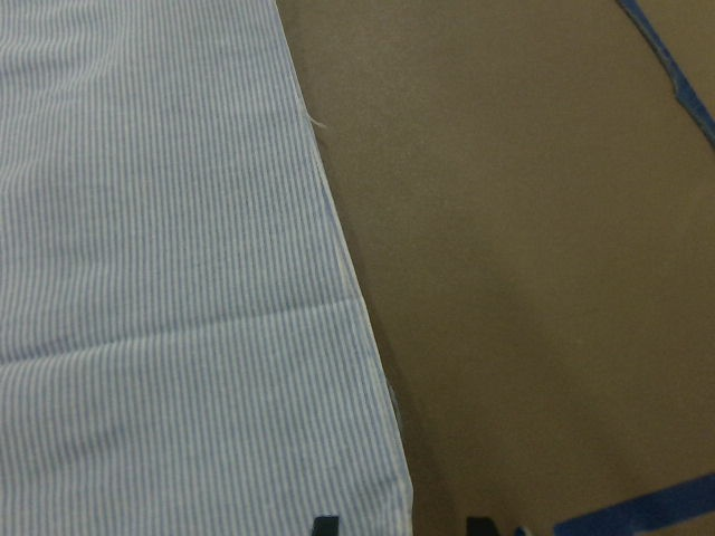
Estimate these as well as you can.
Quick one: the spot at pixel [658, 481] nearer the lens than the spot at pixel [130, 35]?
yep
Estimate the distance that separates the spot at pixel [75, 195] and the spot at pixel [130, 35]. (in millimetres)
approx. 84 millimetres
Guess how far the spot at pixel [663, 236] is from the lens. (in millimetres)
approx. 195 millimetres
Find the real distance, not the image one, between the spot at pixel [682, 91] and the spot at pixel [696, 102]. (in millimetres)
approx. 8 millimetres
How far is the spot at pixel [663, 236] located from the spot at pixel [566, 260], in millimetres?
approx. 39 millimetres
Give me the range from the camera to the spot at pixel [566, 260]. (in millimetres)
approx. 192 millimetres
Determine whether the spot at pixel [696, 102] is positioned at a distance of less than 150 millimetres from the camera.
nope
